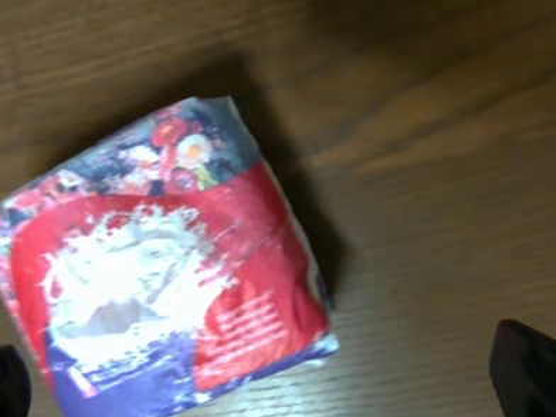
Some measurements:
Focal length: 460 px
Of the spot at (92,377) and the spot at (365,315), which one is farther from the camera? the spot at (365,315)
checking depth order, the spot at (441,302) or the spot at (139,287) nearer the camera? the spot at (139,287)
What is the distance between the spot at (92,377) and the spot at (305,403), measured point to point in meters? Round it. 0.11 meters
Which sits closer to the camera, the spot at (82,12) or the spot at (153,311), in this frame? the spot at (153,311)
